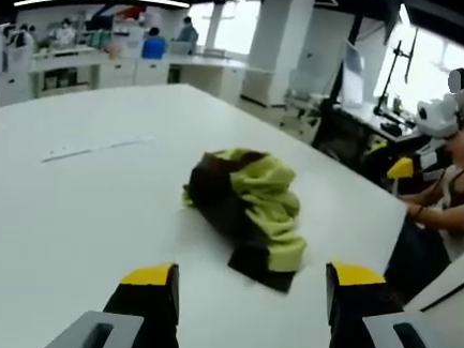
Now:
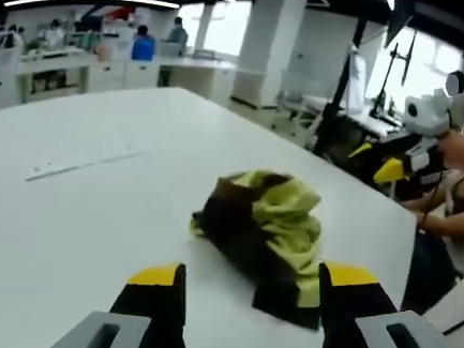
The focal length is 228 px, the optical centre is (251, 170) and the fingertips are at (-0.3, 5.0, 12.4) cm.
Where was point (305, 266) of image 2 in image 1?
[280, 233]
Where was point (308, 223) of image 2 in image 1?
[284, 197]
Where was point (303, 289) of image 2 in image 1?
[274, 253]
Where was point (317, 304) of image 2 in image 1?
[289, 270]
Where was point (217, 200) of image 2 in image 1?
[202, 172]
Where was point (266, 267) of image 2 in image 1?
[243, 231]
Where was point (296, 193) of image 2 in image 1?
[271, 168]
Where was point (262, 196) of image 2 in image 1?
[241, 169]
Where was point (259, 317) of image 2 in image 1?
[235, 276]
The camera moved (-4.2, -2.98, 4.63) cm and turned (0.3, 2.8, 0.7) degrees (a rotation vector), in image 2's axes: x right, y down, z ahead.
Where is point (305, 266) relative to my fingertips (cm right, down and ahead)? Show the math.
Match in image 1: (280, 233)
Lens distortion: too large to triangulate
Depth ≈ 26.4 cm
Right of the camera ≈ 6.8 cm
Down from the camera ≈ 12.1 cm
From the fingertips = (right, down, depth) − fingertips = (6.8, 12.1, 26.4) − (-0.3, 5.0, 12.4) = (7.1, 7.1, 14.0) cm
Between the fingers? no
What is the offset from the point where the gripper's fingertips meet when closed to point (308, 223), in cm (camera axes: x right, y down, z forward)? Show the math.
Match in image 1: (284, 197)
Lens distortion: small
With the camera's turn undone = (284, 197) rotated by (-0.3, -2.8, -0.7) degrees = (273, 198)
Parallax in x = 273 − 308 = -35 px
Pixels from centre = 273 − 251 = 22 px
Depth = (focal length × move right − pixels from centre × move ahead) ÷ parallax = (228 × (-4.2) − 22 × 4.63) ÷ (-35) = (-957.6 − 101.86) ÷ (-35) = -1059.46 ÷ (-35) = 30.3 cm
Right of the camera ≈ 7.8 cm
Down from the camera ≈ 7.3 cm
From the fingertips = (right, down, depth) − fingertips = (7.8, 7.3, 30.3) − (-0.3, 5.0, 12.4) = (8.1, 2.3, 17.9) cm
Between the fingers? no
